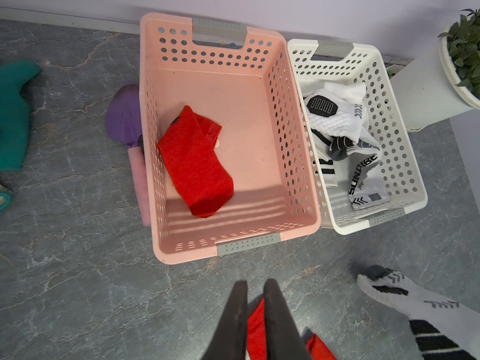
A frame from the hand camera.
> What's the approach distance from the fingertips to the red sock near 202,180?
20.7 centimeters.
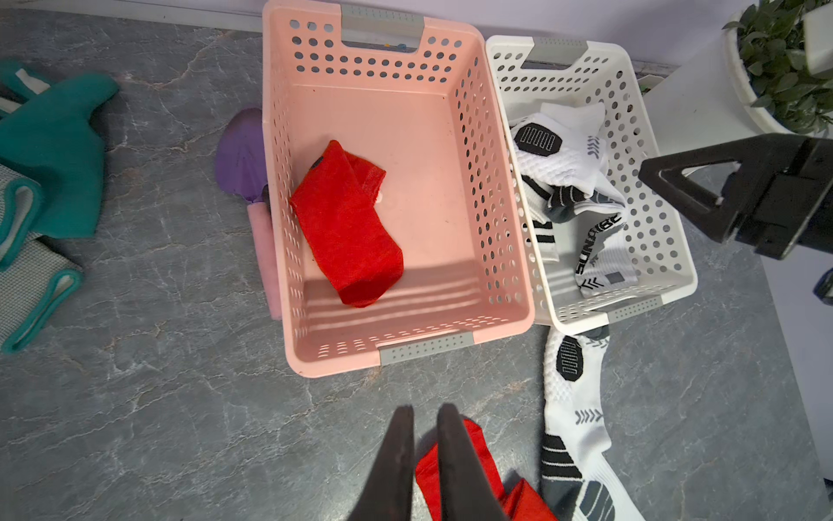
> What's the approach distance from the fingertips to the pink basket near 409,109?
33.3 centimeters.
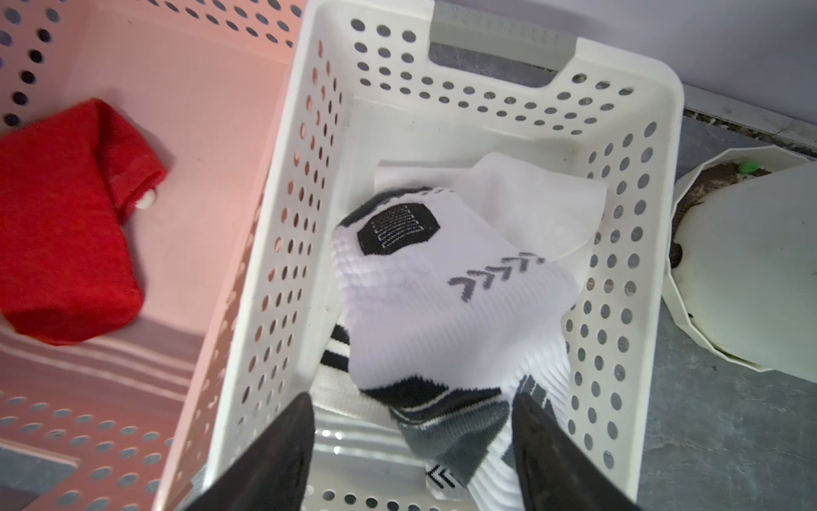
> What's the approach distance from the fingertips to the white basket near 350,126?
17.6 centimeters.
